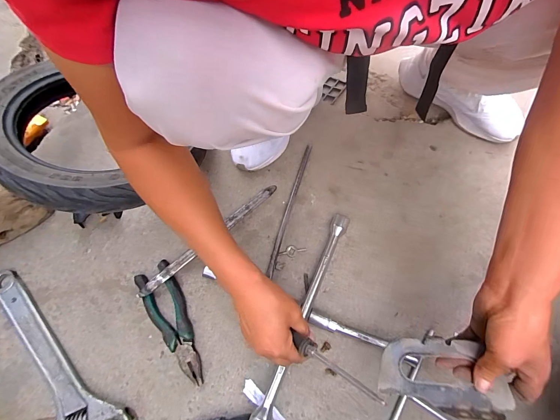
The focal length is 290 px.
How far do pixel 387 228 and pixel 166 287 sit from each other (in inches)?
15.47

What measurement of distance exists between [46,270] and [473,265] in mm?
714

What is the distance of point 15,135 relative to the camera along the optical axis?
1.476ft

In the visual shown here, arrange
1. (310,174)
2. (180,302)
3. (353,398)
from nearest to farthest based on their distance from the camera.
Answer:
(353,398), (180,302), (310,174)

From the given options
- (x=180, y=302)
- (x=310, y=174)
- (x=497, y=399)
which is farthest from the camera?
(x=310, y=174)

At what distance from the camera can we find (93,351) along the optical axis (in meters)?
0.453

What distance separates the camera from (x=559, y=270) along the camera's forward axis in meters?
0.265

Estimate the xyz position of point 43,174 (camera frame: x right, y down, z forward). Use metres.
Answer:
(-0.328, -0.050, 0.408)

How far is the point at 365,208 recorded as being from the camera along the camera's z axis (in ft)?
1.750

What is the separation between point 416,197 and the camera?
54.1 cm

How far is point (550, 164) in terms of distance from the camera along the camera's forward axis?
10.32 inches

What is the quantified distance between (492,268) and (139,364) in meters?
0.489

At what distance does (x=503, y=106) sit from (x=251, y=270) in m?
0.540

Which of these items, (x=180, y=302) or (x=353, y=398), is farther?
(x=180, y=302)

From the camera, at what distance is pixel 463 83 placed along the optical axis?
0.534m

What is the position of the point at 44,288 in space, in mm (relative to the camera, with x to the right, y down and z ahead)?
(-384, 128, 487)

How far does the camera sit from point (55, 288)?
0.488 meters

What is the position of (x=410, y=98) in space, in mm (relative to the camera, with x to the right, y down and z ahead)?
(287, -244, 625)

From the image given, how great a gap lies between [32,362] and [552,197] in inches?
27.09

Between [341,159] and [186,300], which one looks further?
[341,159]

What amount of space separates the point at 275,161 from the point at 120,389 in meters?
0.445

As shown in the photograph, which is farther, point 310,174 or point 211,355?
point 310,174

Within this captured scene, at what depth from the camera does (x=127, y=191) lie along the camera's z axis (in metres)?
0.424
